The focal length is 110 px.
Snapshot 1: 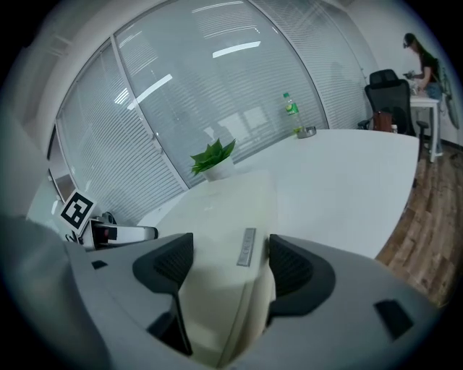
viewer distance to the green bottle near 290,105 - 46.2 cm
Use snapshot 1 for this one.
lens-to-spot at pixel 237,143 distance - 59.6 cm
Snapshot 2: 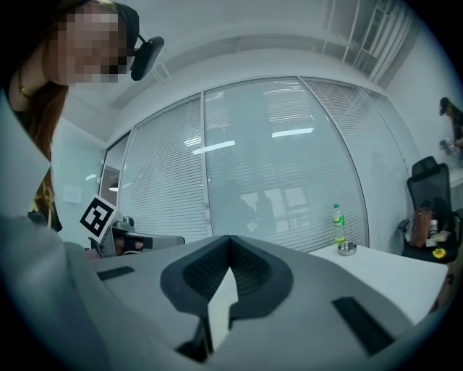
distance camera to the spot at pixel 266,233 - 58.2 cm
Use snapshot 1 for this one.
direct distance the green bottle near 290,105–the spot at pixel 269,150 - 28.0 cm
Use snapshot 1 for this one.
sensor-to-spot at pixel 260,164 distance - 42.2 cm
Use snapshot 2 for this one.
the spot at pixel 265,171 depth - 66.3 cm
